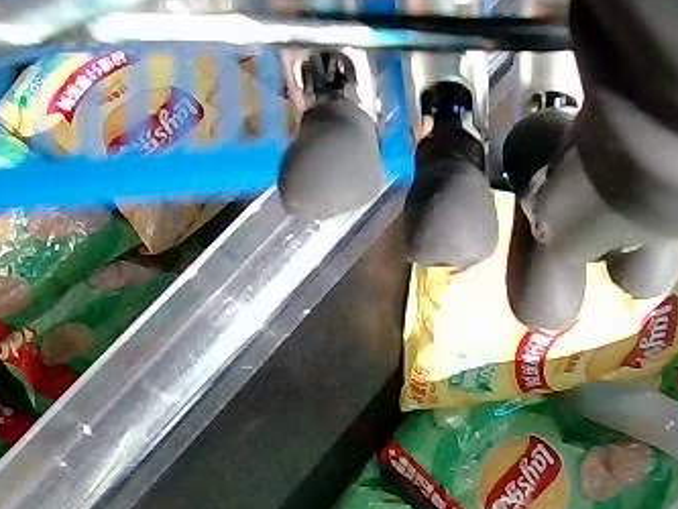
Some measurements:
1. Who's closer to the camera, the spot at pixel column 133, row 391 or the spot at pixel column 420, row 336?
the spot at pixel column 133, row 391
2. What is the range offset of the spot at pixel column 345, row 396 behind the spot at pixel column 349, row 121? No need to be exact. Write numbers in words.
thirty-one centimetres
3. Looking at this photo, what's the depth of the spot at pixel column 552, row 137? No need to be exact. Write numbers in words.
twelve centimetres
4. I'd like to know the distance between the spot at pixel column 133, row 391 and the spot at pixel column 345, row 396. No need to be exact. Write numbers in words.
fifteen centimetres
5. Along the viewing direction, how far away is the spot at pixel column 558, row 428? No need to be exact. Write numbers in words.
forty-six centimetres
